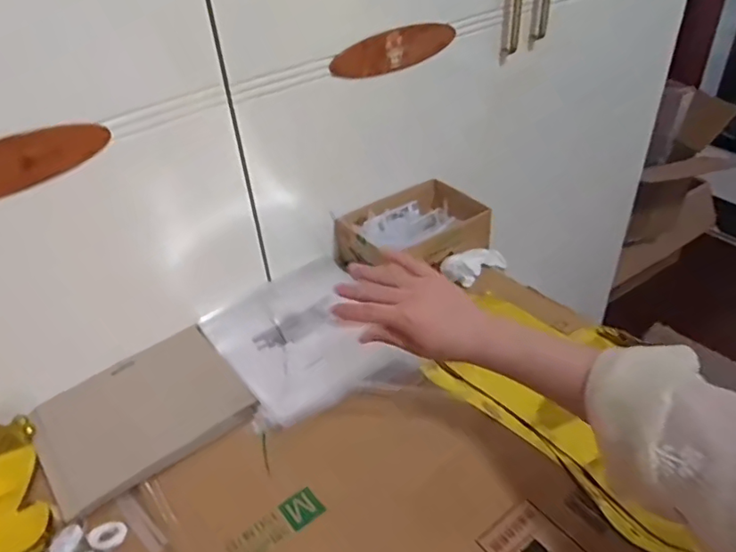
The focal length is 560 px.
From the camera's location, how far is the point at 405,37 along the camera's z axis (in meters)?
0.716

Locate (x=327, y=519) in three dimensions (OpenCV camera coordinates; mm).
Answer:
(-37, 222, 513)

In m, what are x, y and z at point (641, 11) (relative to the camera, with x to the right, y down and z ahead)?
(0.517, -0.501, 1.061)

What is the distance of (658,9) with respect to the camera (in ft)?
3.440

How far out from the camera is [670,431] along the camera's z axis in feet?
1.293

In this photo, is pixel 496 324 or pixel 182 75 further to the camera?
pixel 182 75

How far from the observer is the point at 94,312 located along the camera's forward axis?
25.65 inches

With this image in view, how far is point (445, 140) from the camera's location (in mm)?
1415

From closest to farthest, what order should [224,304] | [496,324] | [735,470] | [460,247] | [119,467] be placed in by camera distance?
[735,470], [496,324], [119,467], [224,304], [460,247]

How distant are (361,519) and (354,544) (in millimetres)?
24

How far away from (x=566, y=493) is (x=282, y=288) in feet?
1.419

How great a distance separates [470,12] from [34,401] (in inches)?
49.36

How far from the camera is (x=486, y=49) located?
1222mm

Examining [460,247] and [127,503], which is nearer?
[127,503]

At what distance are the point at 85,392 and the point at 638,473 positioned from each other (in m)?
0.576

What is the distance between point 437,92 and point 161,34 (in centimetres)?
84.3

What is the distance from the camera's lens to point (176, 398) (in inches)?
26.19

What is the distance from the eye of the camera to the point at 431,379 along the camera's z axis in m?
0.639

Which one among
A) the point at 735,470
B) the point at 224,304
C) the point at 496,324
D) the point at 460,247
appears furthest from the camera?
the point at 460,247

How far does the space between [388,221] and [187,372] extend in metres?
0.366

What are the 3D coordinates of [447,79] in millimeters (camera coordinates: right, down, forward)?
(186, -459, 1314)

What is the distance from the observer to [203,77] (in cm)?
61.6

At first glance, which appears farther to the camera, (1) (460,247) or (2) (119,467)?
(1) (460,247)
